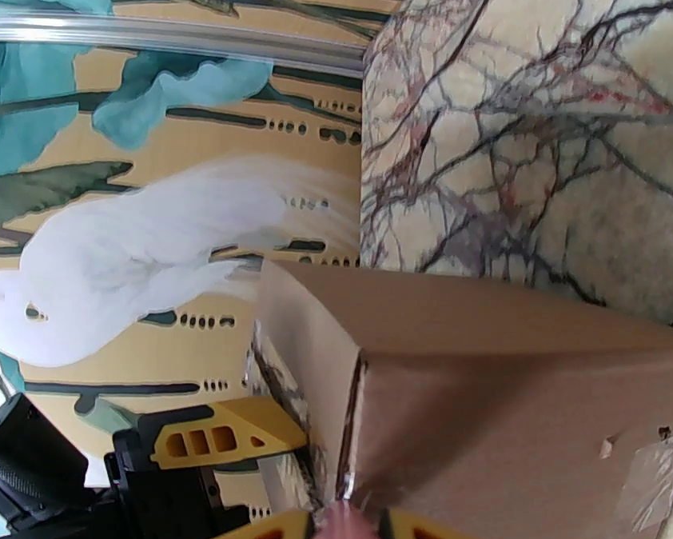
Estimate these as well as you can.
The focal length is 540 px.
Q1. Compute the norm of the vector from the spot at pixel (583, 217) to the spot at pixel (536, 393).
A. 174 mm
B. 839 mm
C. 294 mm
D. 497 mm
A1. A. 174 mm

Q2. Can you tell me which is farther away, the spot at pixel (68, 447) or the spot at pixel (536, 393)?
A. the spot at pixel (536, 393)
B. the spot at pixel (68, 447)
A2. B. the spot at pixel (68, 447)

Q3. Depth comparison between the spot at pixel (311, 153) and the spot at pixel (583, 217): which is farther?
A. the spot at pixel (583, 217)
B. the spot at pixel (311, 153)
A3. B. the spot at pixel (311, 153)

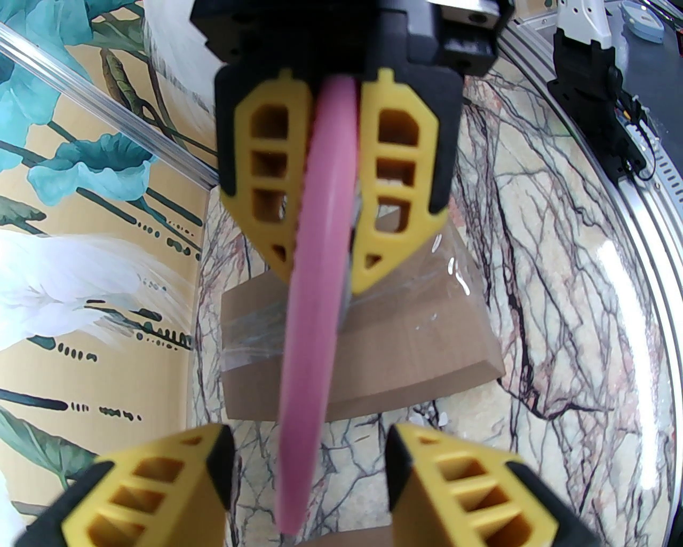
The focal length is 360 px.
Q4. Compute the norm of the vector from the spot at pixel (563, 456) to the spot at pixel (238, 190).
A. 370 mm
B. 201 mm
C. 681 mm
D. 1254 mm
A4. A. 370 mm

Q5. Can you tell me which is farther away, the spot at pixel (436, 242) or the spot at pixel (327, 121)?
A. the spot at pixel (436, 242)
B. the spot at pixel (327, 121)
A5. A. the spot at pixel (436, 242)

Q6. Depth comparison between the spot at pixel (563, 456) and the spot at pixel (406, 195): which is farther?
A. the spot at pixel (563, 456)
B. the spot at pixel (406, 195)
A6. A. the spot at pixel (563, 456)

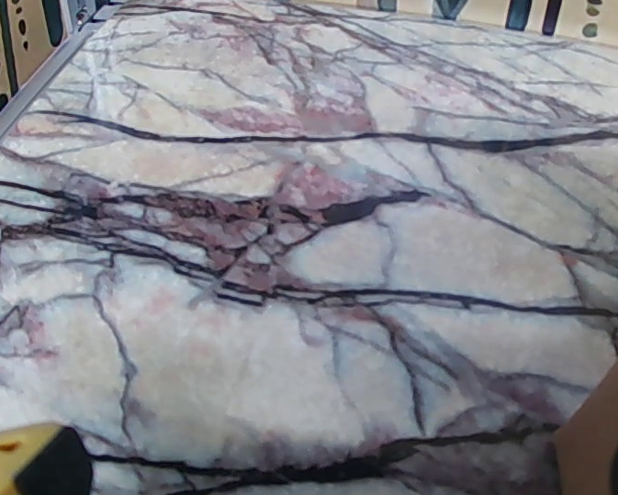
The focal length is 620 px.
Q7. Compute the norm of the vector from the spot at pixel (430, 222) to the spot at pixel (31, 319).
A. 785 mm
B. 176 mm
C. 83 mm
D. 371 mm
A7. B. 176 mm

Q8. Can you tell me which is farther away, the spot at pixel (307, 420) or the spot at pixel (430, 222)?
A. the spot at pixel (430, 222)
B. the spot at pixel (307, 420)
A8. A. the spot at pixel (430, 222)

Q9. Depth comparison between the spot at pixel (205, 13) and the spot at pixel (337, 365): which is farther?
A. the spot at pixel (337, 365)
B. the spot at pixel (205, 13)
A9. B. the spot at pixel (205, 13)

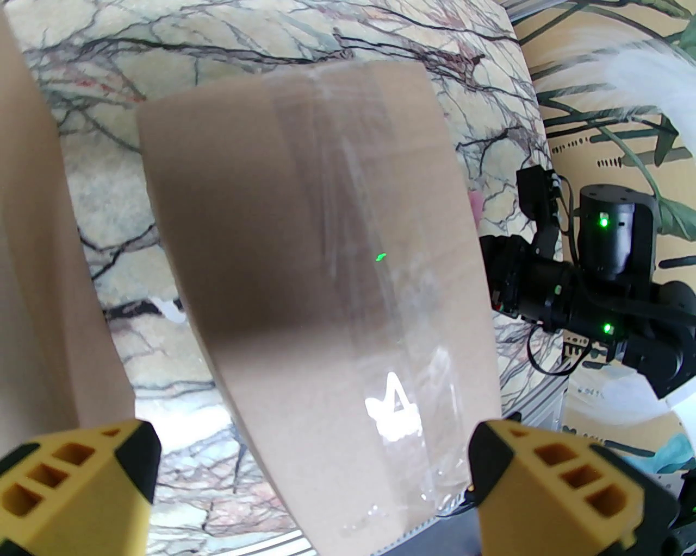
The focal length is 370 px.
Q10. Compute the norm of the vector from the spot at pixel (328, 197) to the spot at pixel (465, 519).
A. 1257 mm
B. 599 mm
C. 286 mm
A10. B. 599 mm

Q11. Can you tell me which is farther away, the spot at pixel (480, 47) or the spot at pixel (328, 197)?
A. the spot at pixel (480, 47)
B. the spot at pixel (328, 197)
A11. A. the spot at pixel (480, 47)

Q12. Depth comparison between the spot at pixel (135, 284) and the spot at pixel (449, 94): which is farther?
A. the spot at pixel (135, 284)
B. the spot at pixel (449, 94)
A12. B. the spot at pixel (449, 94)

